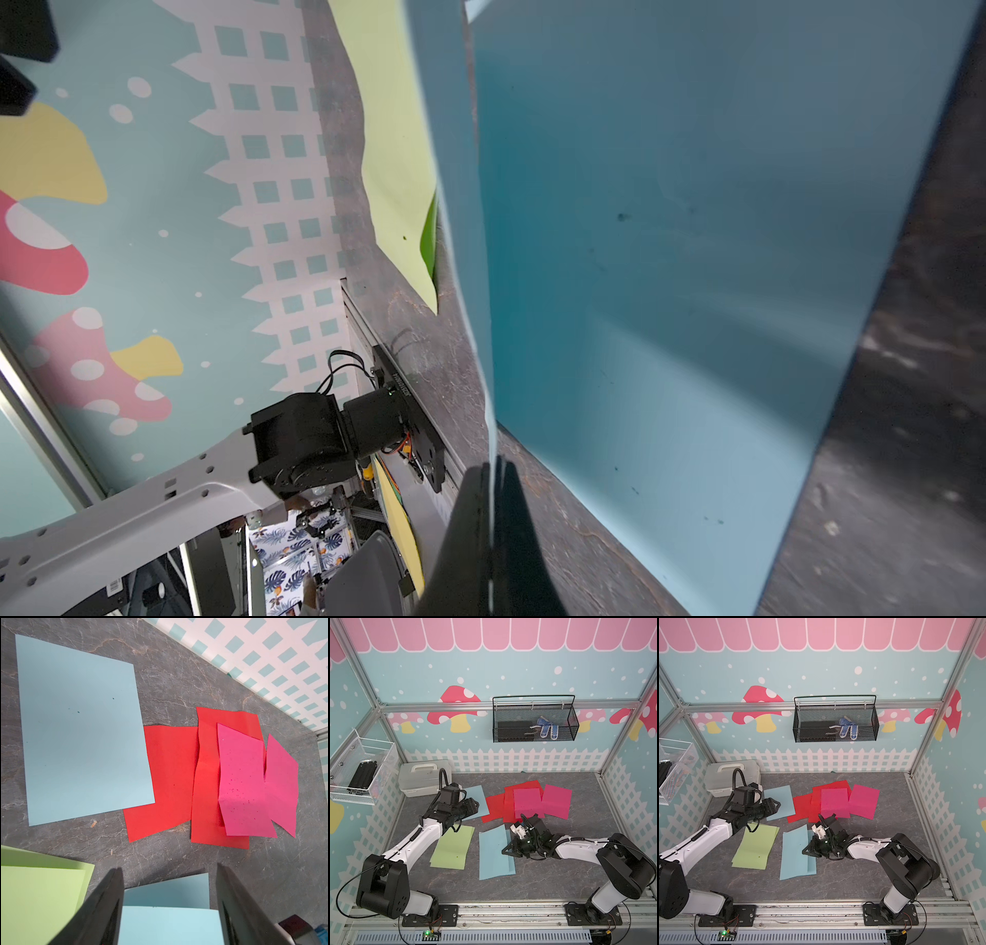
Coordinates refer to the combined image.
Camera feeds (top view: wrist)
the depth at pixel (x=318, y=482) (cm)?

Close to 33.9 centimetres.

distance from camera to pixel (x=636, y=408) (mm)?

Pixel (x=636, y=408) sits about 130 millimetres away.

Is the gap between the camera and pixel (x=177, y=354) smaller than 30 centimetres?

no

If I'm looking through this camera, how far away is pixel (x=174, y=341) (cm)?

Maybe 53.1 centimetres.

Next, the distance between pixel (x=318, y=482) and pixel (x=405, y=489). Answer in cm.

roughly 23.2 centimetres

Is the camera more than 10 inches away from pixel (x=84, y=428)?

yes

